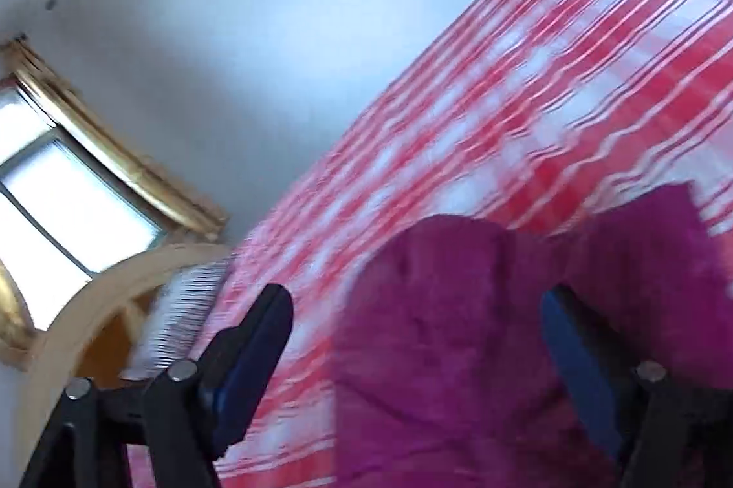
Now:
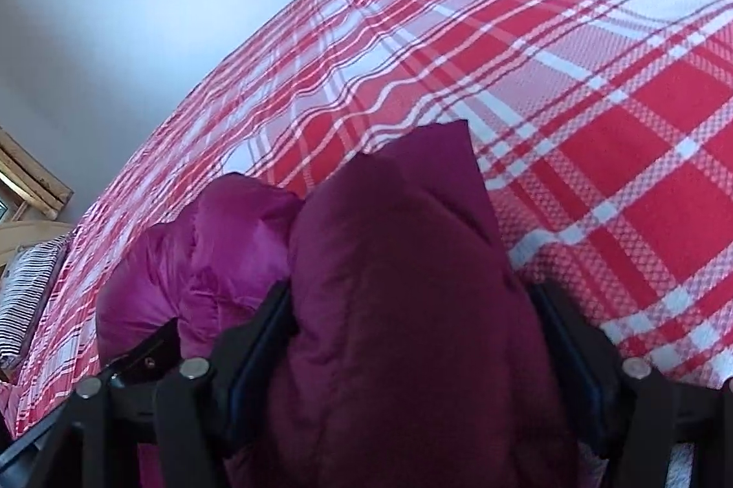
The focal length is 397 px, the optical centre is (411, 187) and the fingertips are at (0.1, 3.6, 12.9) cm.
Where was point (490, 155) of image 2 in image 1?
[720, 203]
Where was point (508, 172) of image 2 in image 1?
out of view
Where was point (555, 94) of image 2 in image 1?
out of view
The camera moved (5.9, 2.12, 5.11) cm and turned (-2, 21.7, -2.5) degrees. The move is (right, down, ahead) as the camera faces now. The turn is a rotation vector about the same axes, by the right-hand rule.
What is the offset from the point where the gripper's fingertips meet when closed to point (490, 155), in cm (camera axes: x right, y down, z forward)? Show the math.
In image 1: (720, 203)
Lens distortion: too large to triangulate
Depth ≈ 16.5 cm
Right of the camera = (x − centre x) × depth / focal length = (490 − 411) × 16.5 / 397 = 3.3 cm
Down from the camera = (y − centre y) × depth / focal length = (155 − 187) × 16.5 / 397 = -1.3 cm
From the fingertips = (right, down, depth) − fingertips = (3.3, -1.3, 16.5) − (0.1, 3.6, 12.9) = (3.2, -4.9, 3.6) cm
Between the fingers? no
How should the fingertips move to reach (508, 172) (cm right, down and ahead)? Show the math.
In image 1: out of view, so can't triangulate
Depth ≈ 15.3 cm
Right of the camera = (x − centre x) × depth / focal length = (508 − 411) × 15.3 / 397 = 3.7 cm
Down from the camera = (y − centre y) × depth / focal length = (172 − 187) × 15.3 / 397 = -0.6 cm
From the fingertips = (right, down, depth) − fingertips = (3.7, -0.6, 15.3) − (0.1, 3.6, 12.9) = (3.6, -4.2, 2.4) cm
Between the fingers? no
